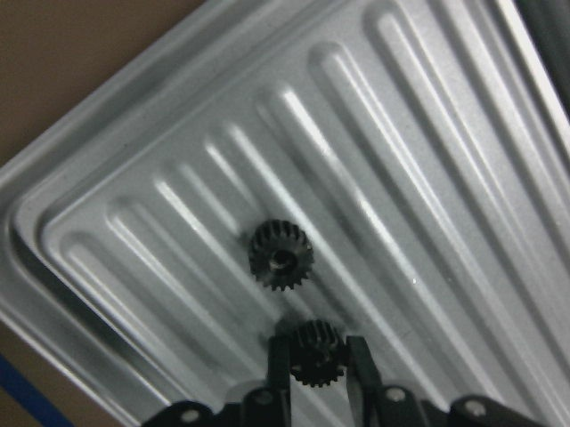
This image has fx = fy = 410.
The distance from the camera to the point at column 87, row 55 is 4.7 inches.
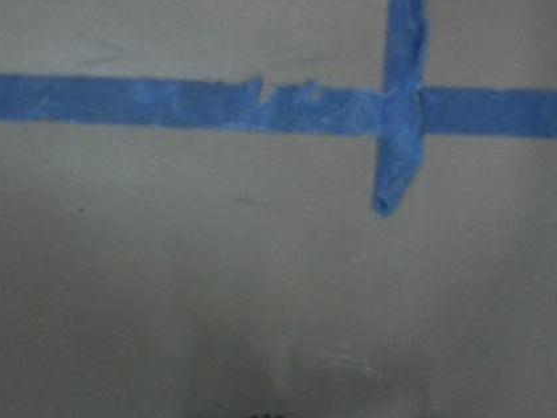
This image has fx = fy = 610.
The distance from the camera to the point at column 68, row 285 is 5.4 inches.
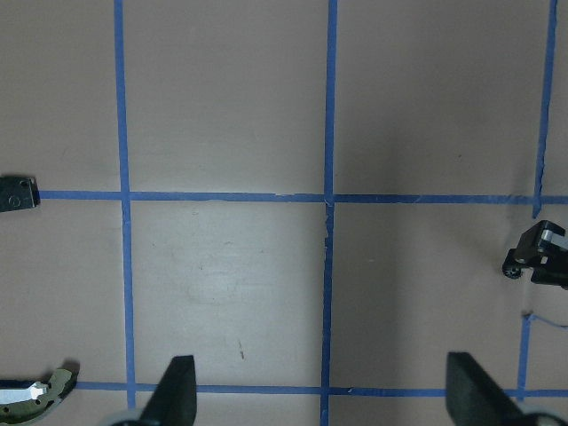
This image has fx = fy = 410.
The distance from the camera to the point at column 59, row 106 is 18.6 inches.
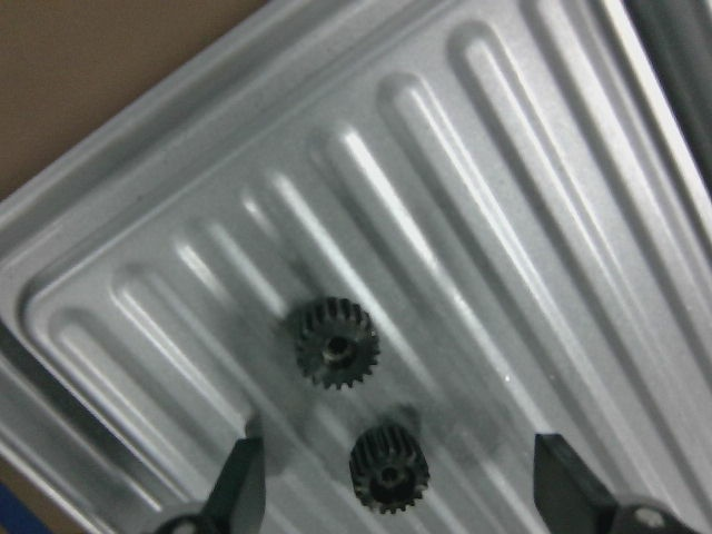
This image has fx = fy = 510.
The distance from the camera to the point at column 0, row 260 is 4.8 inches.
